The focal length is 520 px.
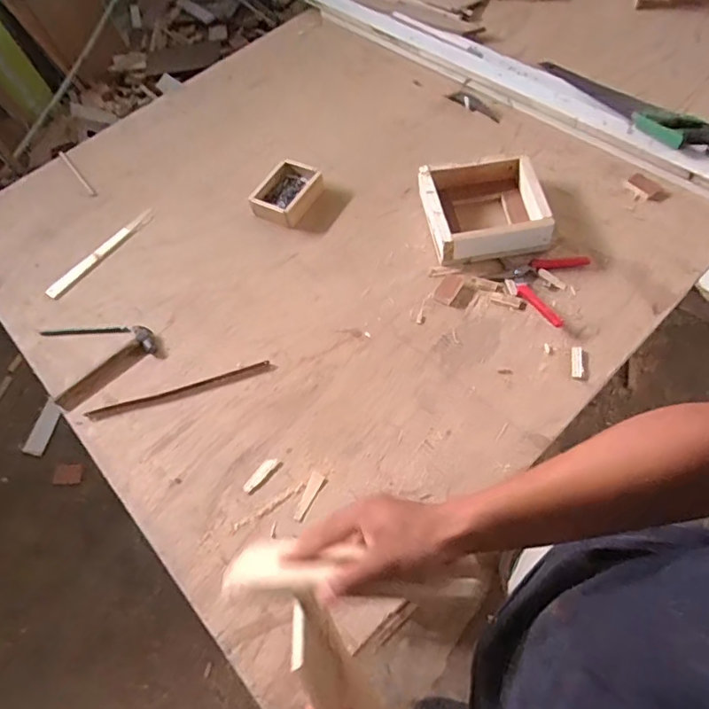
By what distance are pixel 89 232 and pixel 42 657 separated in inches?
43.61

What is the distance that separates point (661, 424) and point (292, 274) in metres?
0.658

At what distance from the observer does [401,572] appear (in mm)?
428

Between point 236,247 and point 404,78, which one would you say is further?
point 404,78

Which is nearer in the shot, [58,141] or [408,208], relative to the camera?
[408,208]

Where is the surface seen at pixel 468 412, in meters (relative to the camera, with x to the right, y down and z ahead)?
(0.171, 0.087, 0.774)

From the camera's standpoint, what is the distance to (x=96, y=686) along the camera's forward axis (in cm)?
131.3

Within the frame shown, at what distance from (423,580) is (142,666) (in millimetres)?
1245

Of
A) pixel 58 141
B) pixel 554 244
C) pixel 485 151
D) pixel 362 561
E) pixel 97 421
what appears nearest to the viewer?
pixel 362 561

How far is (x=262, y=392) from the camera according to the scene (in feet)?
2.710

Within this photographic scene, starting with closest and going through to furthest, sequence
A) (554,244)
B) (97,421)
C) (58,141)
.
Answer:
(97,421), (554,244), (58,141)

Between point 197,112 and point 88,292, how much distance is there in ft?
1.665

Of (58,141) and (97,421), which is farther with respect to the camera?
(58,141)

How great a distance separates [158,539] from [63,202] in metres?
0.797

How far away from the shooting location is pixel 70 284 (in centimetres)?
99.1

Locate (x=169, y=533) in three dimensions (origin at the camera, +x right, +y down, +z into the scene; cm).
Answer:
(-26.0, 25.1, 72.7)

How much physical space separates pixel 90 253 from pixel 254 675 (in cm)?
81.0

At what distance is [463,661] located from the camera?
49.44 inches

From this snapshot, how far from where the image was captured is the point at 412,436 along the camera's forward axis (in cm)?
76.1

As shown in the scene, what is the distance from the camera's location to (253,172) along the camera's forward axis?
114.5cm

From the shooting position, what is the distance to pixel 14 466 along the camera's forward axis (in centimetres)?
161.8

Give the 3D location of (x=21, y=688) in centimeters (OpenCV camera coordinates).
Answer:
(-84.6, 84.8, 131.3)

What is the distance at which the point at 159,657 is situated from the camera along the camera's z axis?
132.9cm
